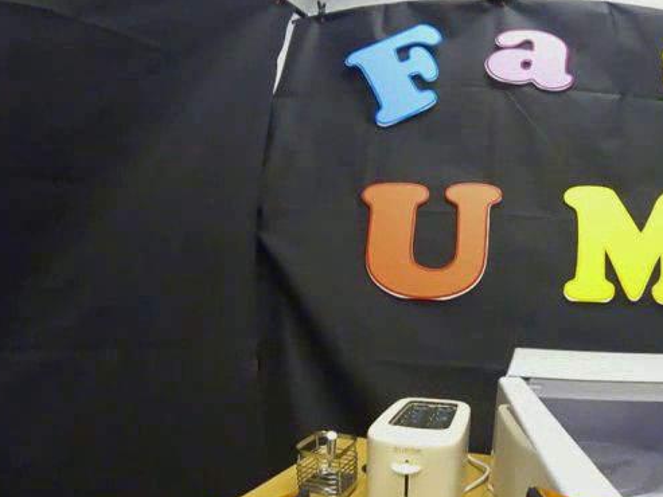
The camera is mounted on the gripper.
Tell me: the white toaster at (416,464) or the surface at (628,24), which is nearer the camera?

white toaster at (416,464)

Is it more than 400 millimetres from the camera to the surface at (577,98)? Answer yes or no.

Yes.

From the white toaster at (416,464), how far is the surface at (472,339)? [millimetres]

439

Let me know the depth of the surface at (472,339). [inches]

31.8

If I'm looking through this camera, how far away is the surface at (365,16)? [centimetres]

108.2

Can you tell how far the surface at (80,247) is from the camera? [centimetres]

66.4

